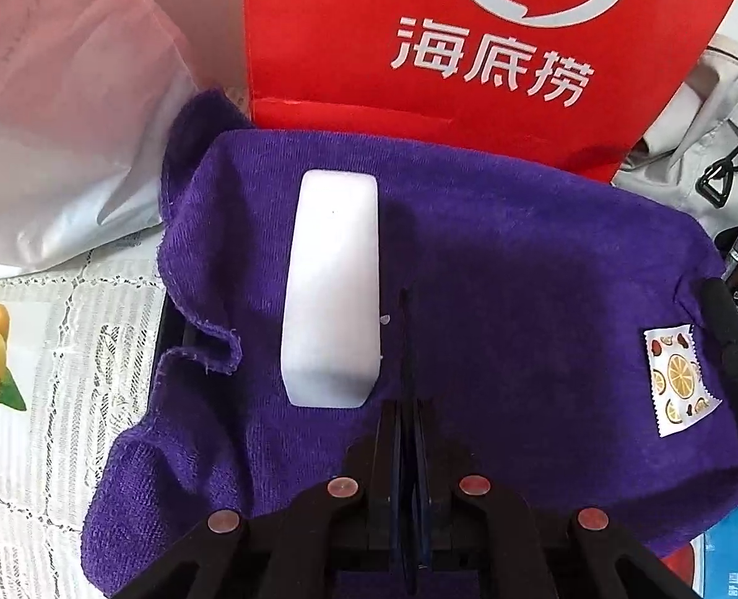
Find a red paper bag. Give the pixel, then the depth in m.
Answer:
(472, 9), 0.118 m

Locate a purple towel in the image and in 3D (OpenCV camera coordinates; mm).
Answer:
(503,281), at (69, -9, 187)

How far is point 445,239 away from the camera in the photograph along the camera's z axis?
19.2cm

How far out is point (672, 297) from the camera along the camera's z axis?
0.20 meters

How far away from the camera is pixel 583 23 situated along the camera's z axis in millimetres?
114

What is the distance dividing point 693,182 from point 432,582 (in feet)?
0.97

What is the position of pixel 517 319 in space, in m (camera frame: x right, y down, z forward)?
(0.073, 0.010, 0.178)

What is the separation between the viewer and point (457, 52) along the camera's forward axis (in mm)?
138

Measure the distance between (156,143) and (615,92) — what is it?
0.23m

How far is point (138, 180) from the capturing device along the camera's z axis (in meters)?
0.15

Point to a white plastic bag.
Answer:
(26, 102)

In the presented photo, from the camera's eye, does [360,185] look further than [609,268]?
No

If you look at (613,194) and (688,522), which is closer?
(688,522)

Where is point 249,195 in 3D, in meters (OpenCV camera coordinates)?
(-0.057, -0.050, 0.171)

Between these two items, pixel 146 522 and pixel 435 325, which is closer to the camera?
pixel 146 522

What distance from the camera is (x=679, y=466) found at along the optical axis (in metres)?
0.15

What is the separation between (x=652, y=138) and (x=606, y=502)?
0.752ft

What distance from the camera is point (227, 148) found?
0.16 metres

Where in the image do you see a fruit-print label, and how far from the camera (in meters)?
(680, 374), 0.169 meters

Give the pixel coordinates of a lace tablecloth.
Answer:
(8, 442)

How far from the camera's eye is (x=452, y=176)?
18.6cm

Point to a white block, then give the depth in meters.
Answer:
(333, 288), 0.117 meters

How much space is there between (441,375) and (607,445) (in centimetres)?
9.6
